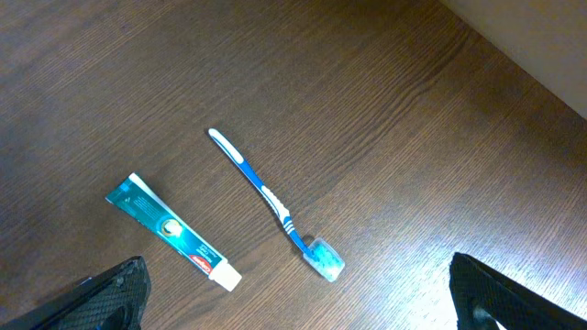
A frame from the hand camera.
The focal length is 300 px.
### Depth reading at the blue-and-white toothbrush?
~27.3cm

### Tell me the sideways offset of the blue-and-white toothbrush relative to the end effector.
2.7cm right

### Test item: indicate whether the toothpaste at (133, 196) is located left or right of the gripper.
left

### Given the gripper's current pointing direction, how far ahead of the fingertips is the toothpaste?
~16.8cm

